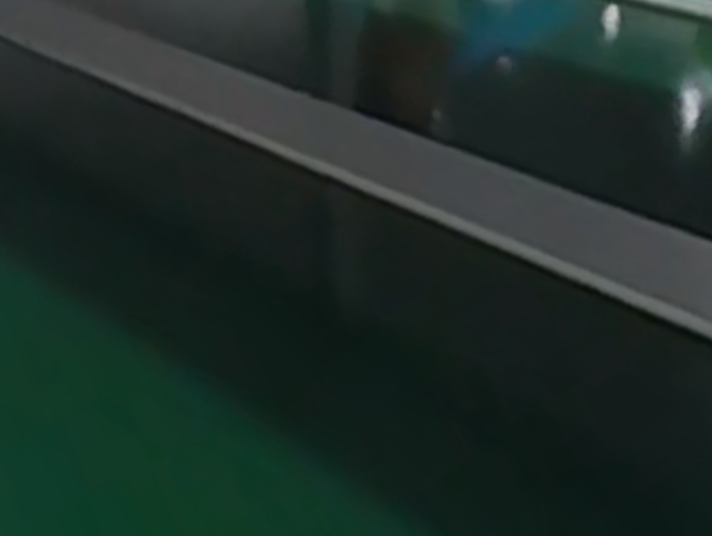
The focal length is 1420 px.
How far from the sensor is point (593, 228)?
82.4cm

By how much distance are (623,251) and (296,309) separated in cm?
77.5

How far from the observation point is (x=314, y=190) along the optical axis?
142.8 centimetres

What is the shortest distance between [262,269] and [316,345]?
0.132 m

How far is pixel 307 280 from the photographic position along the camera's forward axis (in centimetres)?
152.4

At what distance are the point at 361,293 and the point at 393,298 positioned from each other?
0.034 meters

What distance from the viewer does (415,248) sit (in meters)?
1.505

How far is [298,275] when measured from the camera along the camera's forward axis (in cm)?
151.2

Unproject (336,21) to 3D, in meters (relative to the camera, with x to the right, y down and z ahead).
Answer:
(-0.019, -0.248, 1.420)

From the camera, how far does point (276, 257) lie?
1.487 metres

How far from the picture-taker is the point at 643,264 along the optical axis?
800mm

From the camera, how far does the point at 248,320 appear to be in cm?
154.2

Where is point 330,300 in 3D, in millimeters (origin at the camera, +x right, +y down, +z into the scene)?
(-29, 35, 1549)

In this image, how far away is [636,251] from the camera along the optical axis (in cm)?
80.5

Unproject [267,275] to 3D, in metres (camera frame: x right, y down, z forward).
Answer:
(-0.094, 0.008, 1.506)
